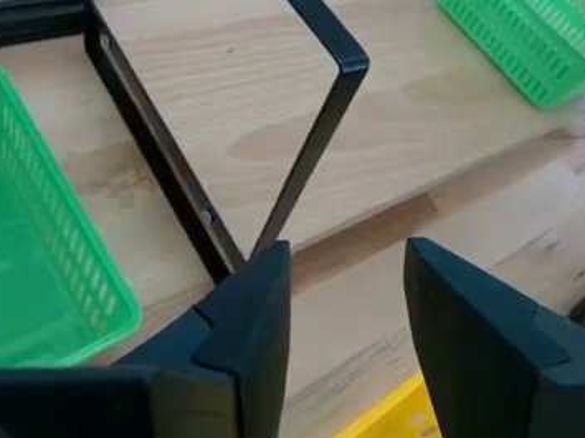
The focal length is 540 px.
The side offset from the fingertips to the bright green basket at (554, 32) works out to 16.7 centimetres to the right.
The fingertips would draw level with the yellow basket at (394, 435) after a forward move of 11.6 centimetres.
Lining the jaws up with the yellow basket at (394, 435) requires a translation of 3.9 centimetres to the right and 16.7 centimetres down.
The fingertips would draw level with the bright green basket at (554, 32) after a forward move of 28.4 centimetres.
